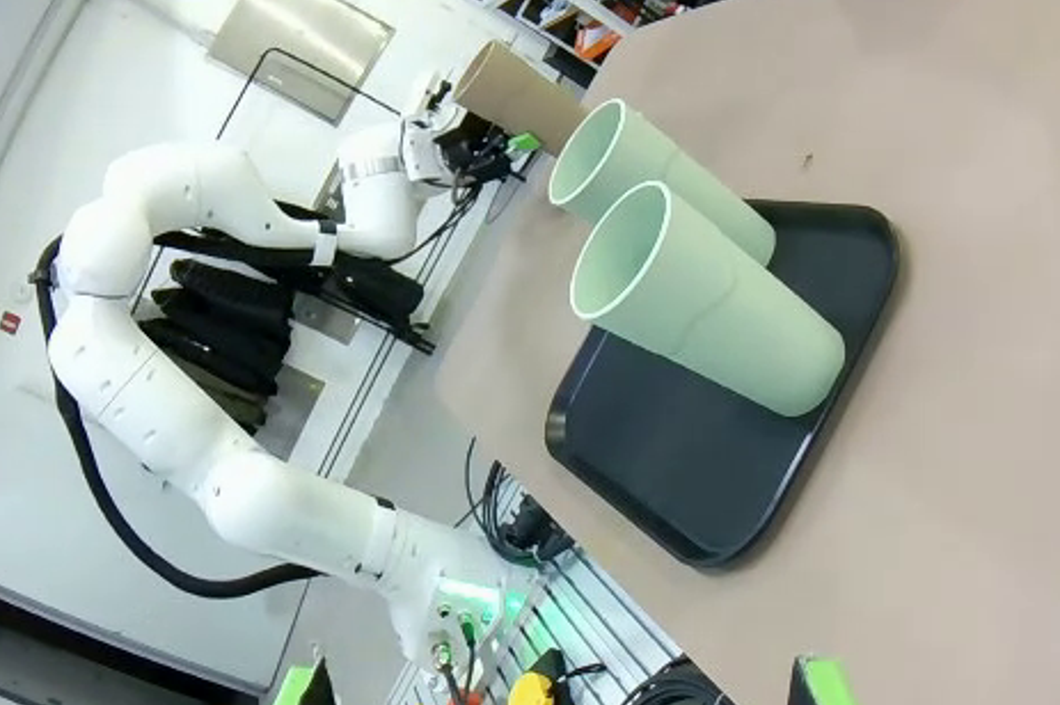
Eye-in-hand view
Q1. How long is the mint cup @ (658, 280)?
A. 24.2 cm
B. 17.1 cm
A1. B

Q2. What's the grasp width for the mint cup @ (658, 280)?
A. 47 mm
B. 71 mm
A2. B

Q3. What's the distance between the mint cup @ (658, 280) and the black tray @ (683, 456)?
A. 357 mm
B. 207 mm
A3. B

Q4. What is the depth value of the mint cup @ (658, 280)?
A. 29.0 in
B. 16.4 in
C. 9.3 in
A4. B

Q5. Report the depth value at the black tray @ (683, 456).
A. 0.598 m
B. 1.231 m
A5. A

